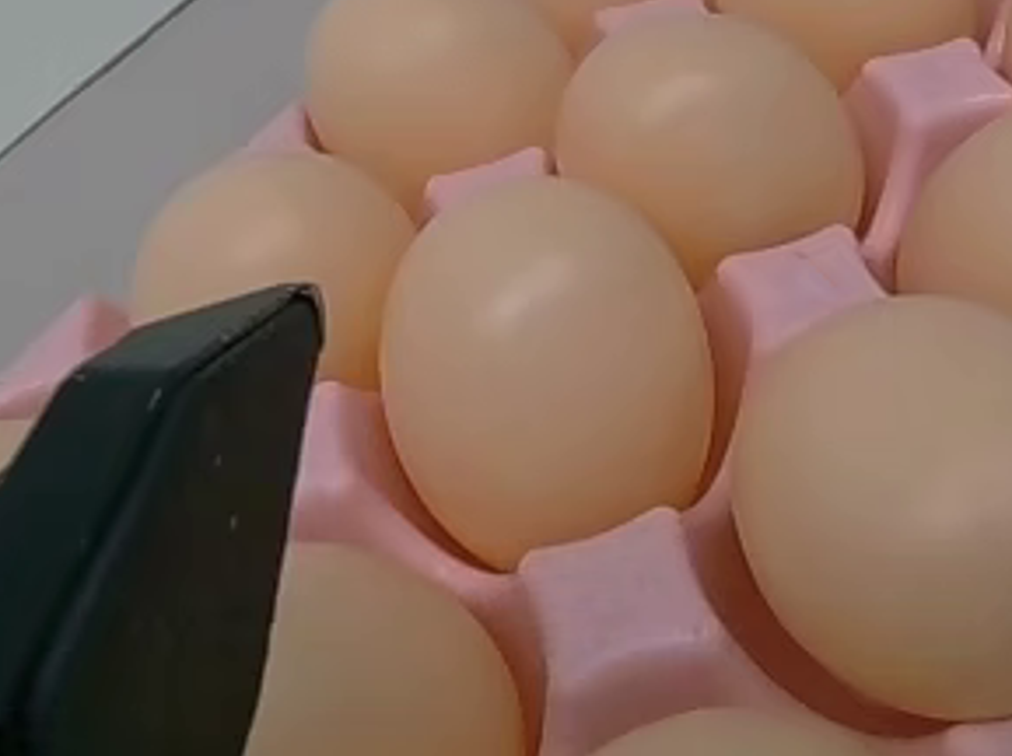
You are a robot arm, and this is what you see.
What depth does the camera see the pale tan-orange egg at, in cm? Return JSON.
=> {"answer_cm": 14.6}
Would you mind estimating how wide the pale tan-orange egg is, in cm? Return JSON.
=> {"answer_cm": 3.6}
